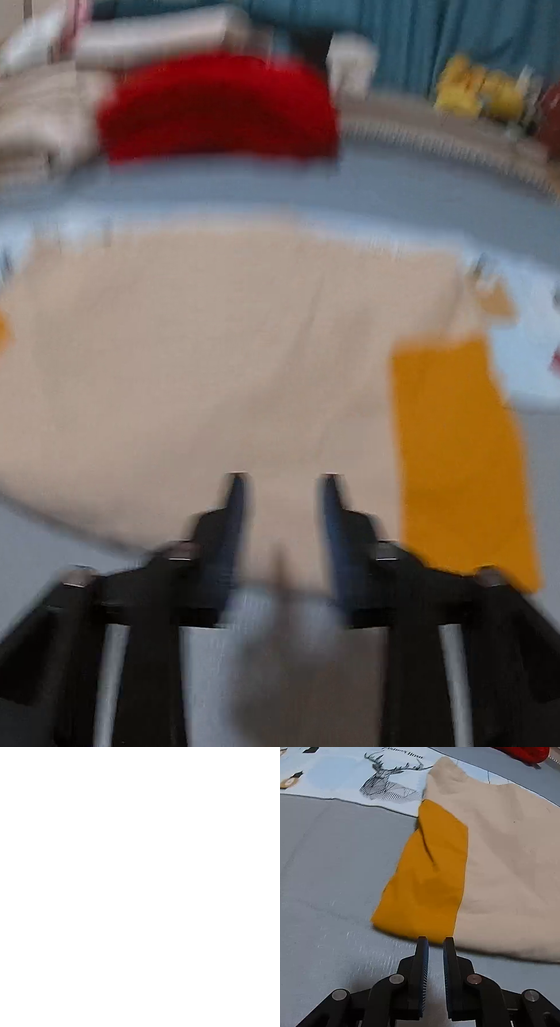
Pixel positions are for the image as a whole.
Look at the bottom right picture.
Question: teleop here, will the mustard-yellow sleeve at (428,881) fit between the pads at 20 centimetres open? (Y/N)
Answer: Y

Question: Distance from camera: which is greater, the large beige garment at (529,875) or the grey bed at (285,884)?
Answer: That's the large beige garment.

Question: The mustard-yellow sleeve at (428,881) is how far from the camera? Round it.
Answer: Approximately 23 centimetres.

